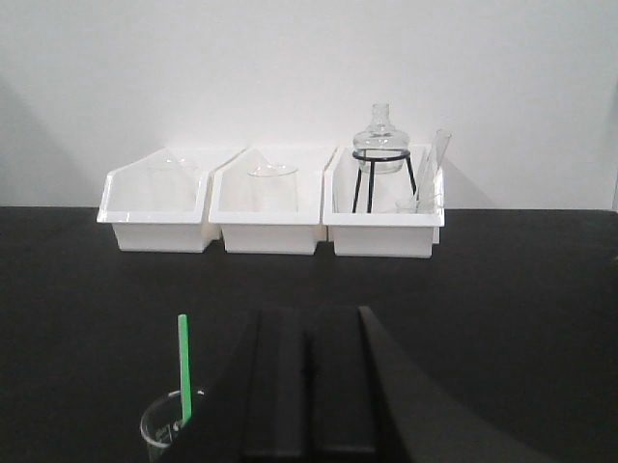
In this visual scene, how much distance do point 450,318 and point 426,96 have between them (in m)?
0.409

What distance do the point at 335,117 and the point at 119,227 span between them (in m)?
0.384

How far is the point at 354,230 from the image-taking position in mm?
630

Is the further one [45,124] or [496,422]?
[45,124]

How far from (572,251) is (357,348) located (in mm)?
637

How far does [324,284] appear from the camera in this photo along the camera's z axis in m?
0.579

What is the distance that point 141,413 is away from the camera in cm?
38.6

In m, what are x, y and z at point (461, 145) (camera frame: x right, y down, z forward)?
(0.250, -0.119, 0.790)

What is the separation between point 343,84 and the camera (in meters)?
0.784

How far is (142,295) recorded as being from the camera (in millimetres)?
574

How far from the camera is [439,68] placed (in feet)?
2.472

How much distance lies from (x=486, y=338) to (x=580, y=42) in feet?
1.667

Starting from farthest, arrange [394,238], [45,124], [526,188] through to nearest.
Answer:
[45,124] > [526,188] > [394,238]

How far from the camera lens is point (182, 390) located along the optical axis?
31.2cm

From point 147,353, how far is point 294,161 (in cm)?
45.2

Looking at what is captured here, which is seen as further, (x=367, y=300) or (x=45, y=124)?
(x=45, y=124)

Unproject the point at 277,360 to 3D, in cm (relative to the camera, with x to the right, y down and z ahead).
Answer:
(-0.6, 2.7, 8.9)

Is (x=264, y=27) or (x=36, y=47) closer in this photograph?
(x=264, y=27)

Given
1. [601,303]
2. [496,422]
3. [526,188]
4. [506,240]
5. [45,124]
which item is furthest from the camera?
[45,124]

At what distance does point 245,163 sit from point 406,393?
27.76 inches

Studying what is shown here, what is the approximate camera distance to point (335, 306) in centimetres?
52.9

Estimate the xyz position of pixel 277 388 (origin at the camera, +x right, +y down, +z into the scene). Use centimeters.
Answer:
(-0.5, 2.9, 8.2)

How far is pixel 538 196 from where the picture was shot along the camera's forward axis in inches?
31.47
